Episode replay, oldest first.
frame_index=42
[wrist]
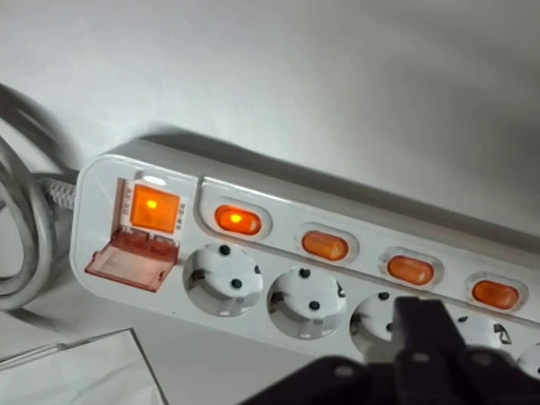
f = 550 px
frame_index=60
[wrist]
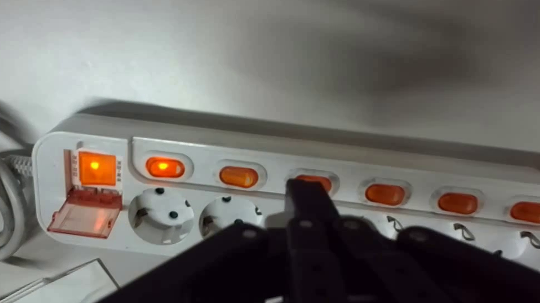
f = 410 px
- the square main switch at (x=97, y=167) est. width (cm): 2.2
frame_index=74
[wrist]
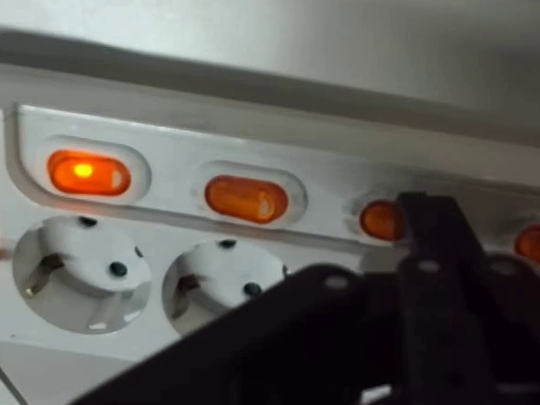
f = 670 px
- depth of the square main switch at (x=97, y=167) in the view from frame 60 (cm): 23.5
